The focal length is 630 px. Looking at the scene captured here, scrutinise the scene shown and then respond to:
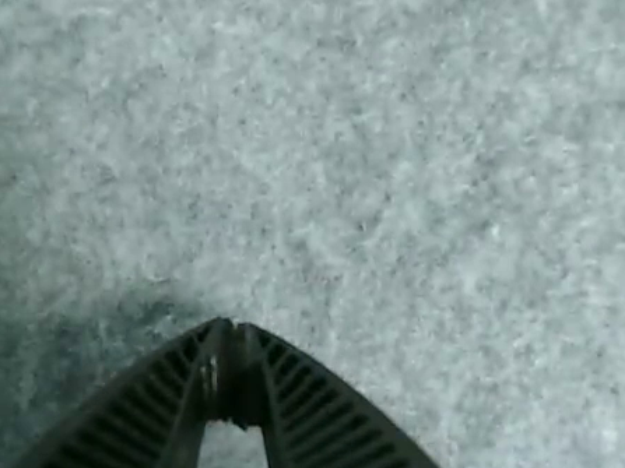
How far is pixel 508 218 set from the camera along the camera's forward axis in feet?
0.47

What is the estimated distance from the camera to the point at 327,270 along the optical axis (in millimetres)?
142

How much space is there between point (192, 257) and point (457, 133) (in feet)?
0.22

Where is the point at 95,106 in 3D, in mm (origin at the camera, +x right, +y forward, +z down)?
(-52, 149, -31)

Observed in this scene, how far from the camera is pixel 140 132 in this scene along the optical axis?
14.8 cm

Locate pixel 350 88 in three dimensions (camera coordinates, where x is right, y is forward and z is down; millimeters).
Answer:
(9, 148, -34)

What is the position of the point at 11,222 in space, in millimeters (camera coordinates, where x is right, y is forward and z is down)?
(-71, 145, -3)

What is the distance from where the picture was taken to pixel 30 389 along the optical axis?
0.14 metres

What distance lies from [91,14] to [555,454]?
14.6 centimetres

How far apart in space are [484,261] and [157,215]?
7.5 cm

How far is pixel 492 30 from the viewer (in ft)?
0.49

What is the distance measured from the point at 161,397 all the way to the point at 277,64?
8.4 centimetres

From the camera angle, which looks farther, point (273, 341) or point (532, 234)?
point (532, 234)

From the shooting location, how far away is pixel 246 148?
0.481 ft

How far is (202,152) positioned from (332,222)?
0.114ft

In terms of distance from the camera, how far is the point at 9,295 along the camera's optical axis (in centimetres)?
14.3

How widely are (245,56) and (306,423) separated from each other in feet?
0.29

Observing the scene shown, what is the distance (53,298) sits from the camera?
0.14 meters

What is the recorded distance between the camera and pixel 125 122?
148mm

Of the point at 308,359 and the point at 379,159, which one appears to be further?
the point at 379,159

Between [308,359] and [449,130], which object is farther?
[449,130]
